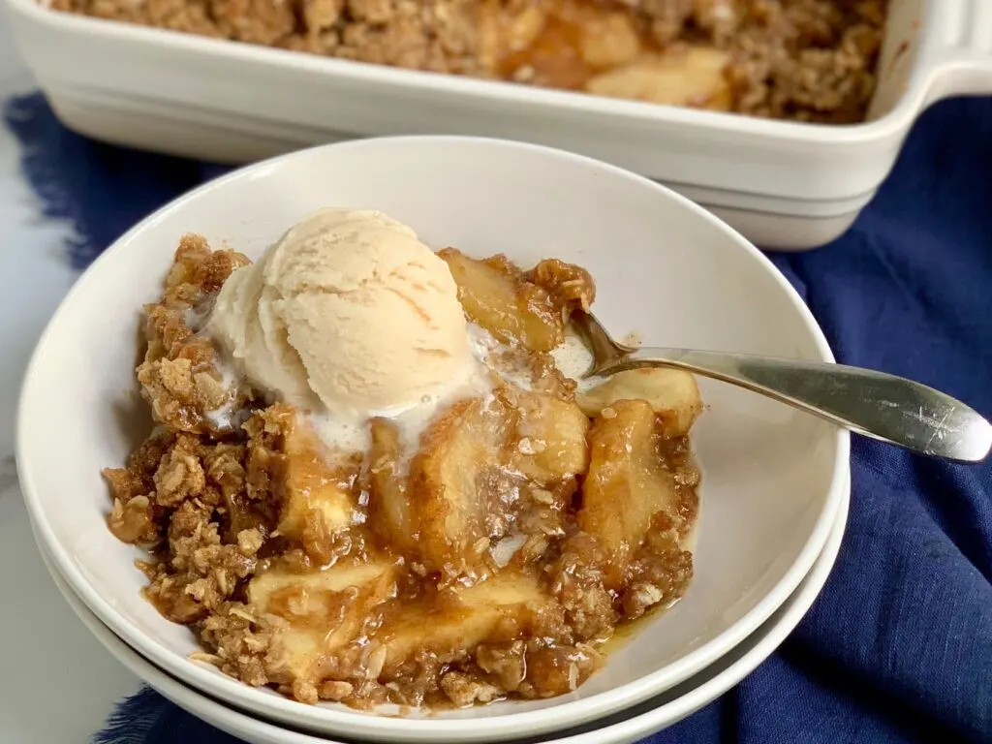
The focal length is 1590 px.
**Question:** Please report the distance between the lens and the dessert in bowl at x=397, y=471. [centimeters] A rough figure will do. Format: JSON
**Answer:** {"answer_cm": 33}

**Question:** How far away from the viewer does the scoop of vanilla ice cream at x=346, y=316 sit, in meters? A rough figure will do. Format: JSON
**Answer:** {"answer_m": 0.33}

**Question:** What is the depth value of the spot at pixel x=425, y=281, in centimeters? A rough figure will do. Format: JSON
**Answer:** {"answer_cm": 34}

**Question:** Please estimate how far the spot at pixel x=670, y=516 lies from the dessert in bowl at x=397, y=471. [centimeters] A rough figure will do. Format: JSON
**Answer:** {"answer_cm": 6}

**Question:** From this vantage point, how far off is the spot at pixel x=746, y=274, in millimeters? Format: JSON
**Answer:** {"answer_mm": 376}

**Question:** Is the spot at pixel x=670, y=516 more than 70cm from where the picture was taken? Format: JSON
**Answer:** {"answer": false}

